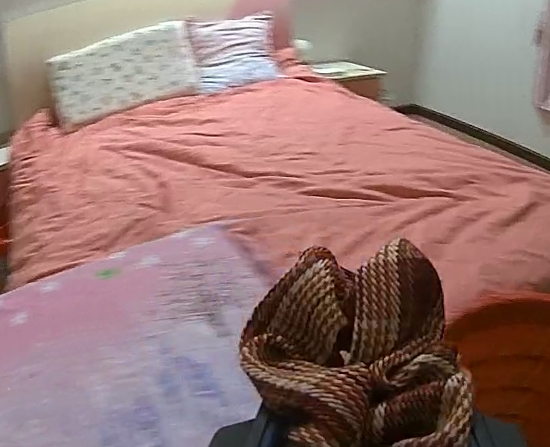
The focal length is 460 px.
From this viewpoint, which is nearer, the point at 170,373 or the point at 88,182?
the point at 170,373

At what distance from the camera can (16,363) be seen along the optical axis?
1.174 ft

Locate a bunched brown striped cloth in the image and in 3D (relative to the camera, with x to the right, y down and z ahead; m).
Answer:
(358, 418), at (0.017, 0.041, 0.090)

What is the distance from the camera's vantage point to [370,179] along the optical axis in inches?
47.18

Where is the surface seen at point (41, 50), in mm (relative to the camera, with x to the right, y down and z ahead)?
(-1083, -790, 1778)

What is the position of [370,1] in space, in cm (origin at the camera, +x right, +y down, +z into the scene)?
(52.8, -140.2, 258.6)

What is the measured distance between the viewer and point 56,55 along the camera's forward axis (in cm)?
181.4

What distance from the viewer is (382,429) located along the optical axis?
91 mm

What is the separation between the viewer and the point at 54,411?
0.311m

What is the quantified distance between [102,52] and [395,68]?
1.910m

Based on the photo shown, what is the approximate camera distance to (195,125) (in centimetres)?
169.0

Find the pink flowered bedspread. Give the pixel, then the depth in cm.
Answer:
(1,425), 29.7 cm

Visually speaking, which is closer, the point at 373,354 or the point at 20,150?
the point at 373,354

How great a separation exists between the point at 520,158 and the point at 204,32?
1929 mm

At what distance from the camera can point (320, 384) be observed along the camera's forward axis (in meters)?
0.095

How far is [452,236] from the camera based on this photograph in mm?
927

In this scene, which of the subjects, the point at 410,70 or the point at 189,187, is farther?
the point at 410,70

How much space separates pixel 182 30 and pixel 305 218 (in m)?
1.407

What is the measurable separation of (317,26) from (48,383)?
255.1 cm
